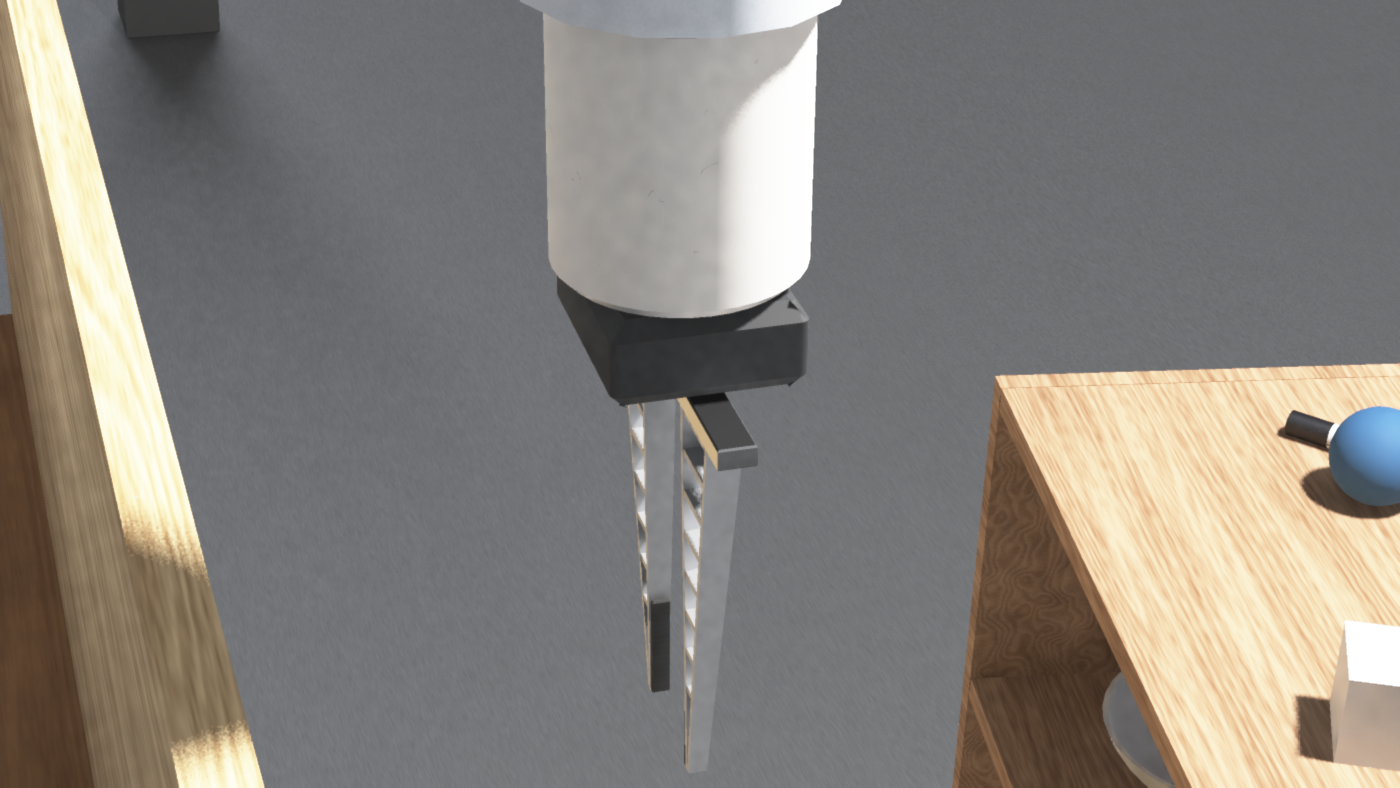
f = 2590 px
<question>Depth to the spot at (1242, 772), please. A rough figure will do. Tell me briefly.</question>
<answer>Somewhere near 1160 millimetres.</answer>
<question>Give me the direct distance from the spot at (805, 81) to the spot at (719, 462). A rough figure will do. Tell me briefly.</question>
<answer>About 94 millimetres apart.</answer>
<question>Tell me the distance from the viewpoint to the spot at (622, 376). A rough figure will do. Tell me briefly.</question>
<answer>It's 637 millimetres away.</answer>
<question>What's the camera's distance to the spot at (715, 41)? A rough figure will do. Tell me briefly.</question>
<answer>Roughly 598 millimetres.</answer>
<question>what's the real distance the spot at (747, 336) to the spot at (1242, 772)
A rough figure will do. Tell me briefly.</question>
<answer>I'd say 597 millimetres.</answer>
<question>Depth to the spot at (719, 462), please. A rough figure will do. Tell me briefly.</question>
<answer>628 millimetres or so.</answer>
